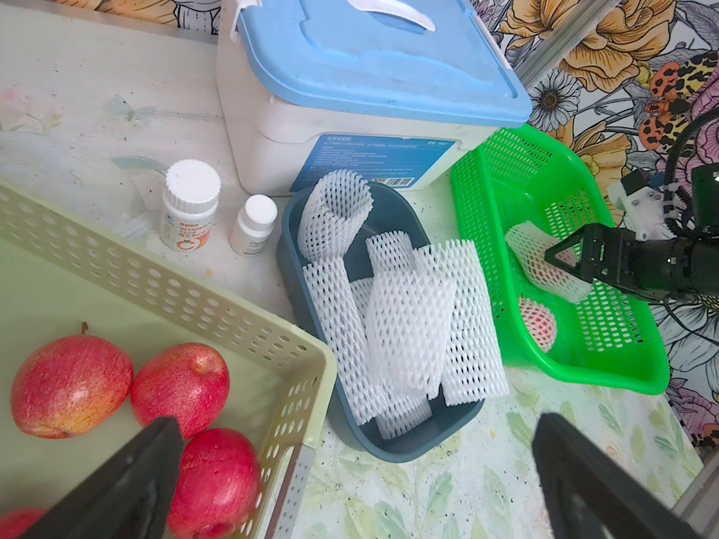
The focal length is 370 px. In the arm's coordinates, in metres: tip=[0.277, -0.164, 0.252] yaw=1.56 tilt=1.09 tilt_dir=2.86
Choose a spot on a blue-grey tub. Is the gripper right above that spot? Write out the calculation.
Blue-grey tub: at (417, 446)
Going straight down, the gripper lands at: (232, 460)
Gap right in the picture: about 0.140 m
Gap up in the picture: about 0.010 m
Picture right, in the arm's axes = (cos(yaw), sin(yaw)) = (cos(1.56), sin(1.56)) = (0.011, 1.000)
Picture up, in the arm's axes = (-sin(yaw), cos(yaw)) = (-1.000, 0.011)
Move = gap right * picture right + gap up * picture up = 0.140 * (0.011, 1.000) + 0.010 * (-1.000, 0.011) = (-0.008, 0.140) m
Goal = tip + move = (0.277, -0.164) + (-0.008, 0.140) = (0.269, -0.024) m
Length of the move = sqrt((-0.008)^2 + 0.140^2) = 0.140 m
Lined up (within 0.02 m)? 0.140 >= 0.02, so no
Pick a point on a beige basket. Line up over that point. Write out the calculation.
Beige basket: at (134, 265)
Going straight down, the gripper lands at: (232, 460)
Gap right in the picture: about -0.088 m
Gap up in the picture: about 0.110 m
Picture right, in the arm's axes = (cos(yaw), sin(yaw)) = (cos(1.56), sin(1.56)) = (0.011, 1.000)
Picture up, in the arm's axes = (-sin(yaw), cos(yaw)) = (-1.000, 0.011)
Move = gap right * picture right + gap up * picture up = -0.088 * (0.011, 1.000) + 0.110 * (-1.000, 0.011) = (-0.111, -0.087) m
Goal = tip + move = (0.277, -0.164) + (-0.111, -0.087) = (0.166, -0.251) m
Length of the move = sqrt((-0.111)^2 + (-0.087)^2) = 0.141 m
Lined up before the move (within 0.02 m)? 0.141 >= 0.02, so no
